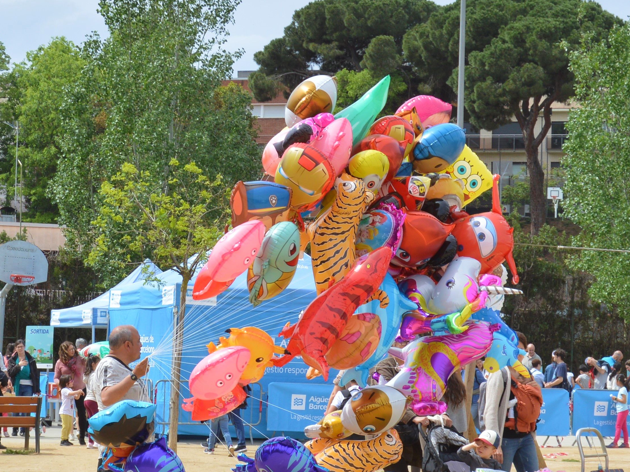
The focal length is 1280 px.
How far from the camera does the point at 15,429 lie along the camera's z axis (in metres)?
21.4

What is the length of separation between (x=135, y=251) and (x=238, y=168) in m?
9.45

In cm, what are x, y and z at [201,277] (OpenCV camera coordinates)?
(-76, 28, 855)

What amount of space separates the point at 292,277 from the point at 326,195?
3.14 ft

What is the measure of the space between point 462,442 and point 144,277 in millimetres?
12952

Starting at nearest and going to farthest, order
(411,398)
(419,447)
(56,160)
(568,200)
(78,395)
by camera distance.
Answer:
(411,398)
(419,447)
(78,395)
(568,200)
(56,160)

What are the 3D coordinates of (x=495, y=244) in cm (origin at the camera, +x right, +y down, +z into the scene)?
(137, 7, 1002)

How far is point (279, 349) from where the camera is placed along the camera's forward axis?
9388 mm

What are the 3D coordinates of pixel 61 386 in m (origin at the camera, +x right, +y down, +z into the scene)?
(-4.52, 2.69, 22.42)

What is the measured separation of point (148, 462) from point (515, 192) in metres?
50.9

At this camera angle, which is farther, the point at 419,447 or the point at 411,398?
the point at 419,447

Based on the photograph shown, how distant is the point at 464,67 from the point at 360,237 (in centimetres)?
3167

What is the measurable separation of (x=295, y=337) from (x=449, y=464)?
6.83 ft

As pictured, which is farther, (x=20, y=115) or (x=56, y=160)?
(x=20, y=115)

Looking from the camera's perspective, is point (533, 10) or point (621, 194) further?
point (533, 10)

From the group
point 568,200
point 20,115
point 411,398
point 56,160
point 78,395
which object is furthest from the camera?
point 20,115

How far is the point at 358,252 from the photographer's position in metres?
9.35

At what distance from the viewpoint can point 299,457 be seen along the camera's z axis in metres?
8.51

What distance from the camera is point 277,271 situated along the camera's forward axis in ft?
28.4

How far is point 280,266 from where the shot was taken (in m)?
8.64

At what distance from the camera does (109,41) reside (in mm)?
37923

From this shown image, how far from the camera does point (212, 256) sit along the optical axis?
852 centimetres

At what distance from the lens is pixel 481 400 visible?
35.6 ft
